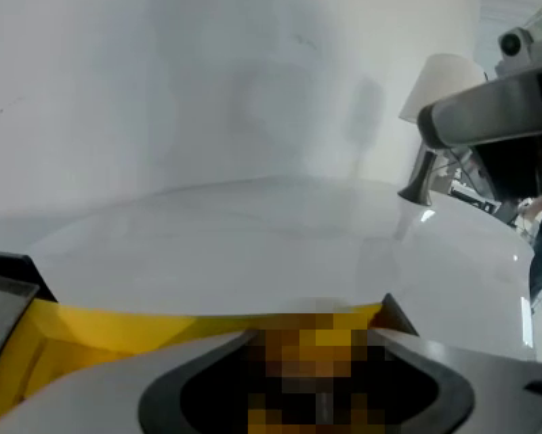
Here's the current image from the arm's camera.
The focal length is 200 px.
Say the depth of the point at 164,277.
About 186mm
The point at 316,41 is how far from the camera?
About 386mm
Compare the point at 342,168 with the point at 243,251: which one is closer to the camera?
The point at 243,251
What's nearer the camera in this picture, the point at 300,149 or the point at 184,297?
The point at 184,297
Less than 970mm between the lens and the point at 362,110? Reply YES or NO.
YES
Can you estimate how far the point at 342,168 is from the point at 243,251?
About 519mm
